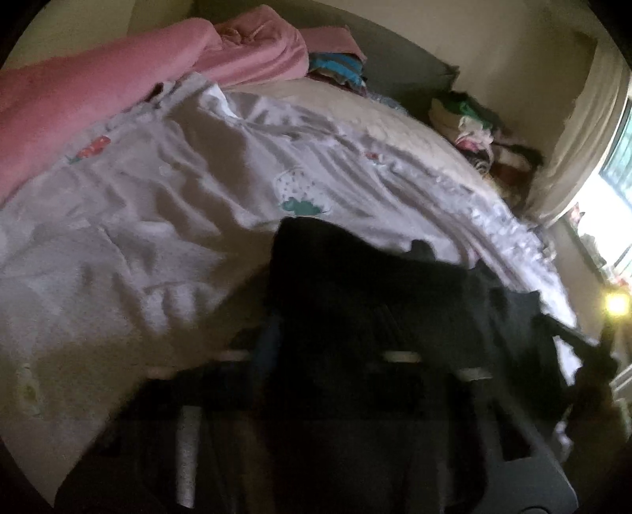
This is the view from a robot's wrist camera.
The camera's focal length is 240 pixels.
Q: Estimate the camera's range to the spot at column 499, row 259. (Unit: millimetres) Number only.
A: 346
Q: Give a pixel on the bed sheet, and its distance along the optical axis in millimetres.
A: column 138, row 237, 125mm
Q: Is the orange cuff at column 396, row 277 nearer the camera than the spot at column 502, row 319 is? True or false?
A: Not in frame.
